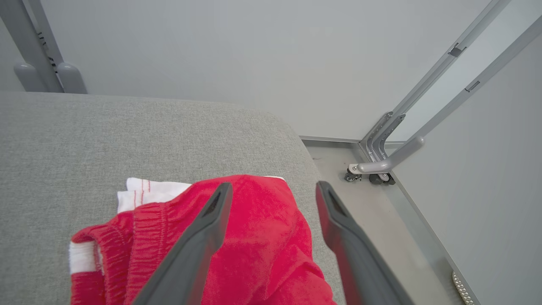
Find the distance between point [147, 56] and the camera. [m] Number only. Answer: 0.444
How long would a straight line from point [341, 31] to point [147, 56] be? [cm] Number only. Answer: 43.7
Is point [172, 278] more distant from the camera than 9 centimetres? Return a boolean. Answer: false
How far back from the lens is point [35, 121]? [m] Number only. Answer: 0.205
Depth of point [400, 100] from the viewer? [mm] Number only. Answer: 682
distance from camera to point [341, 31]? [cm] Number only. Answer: 47.5
